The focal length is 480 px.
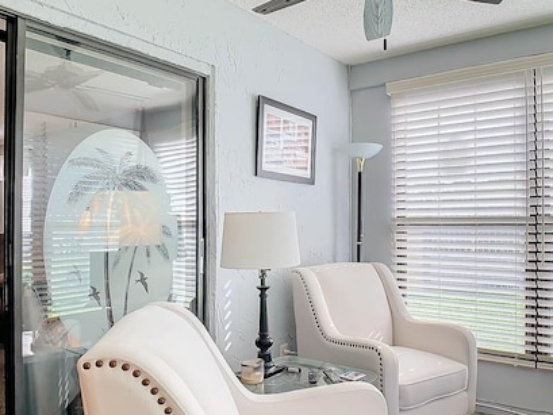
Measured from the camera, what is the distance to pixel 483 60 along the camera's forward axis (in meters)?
3.22

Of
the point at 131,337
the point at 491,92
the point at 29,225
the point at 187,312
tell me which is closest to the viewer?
the point at 131,337

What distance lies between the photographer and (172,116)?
2641 millimetres

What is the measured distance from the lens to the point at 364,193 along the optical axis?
12.5ft

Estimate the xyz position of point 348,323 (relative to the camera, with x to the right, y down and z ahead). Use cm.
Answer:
(45, 73, 294)

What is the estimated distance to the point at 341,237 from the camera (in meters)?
3.80

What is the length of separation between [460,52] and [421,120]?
0.53 metres

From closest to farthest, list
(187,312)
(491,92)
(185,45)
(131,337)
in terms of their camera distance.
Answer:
(131,337), (187,312), (185,45), (491,92)

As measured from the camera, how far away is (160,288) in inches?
98.9

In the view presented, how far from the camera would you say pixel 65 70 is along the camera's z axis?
2188 millimetres

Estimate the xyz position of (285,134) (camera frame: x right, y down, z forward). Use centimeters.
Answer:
(7, -48, 324)

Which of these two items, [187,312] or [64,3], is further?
[64,3]

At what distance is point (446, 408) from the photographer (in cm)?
247

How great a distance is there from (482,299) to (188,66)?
2366 mm

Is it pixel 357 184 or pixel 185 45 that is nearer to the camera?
pixel 185 45

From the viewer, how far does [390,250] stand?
11.9 ft

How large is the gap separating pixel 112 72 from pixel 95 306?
1.09m

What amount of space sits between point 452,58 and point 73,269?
9.11 feet

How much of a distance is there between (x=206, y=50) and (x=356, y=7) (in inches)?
35.8

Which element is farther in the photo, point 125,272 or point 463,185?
point 463,185

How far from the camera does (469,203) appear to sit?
3.23 meters

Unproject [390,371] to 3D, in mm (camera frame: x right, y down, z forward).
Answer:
(562, 810, 2288)

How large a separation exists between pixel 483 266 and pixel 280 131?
165cm
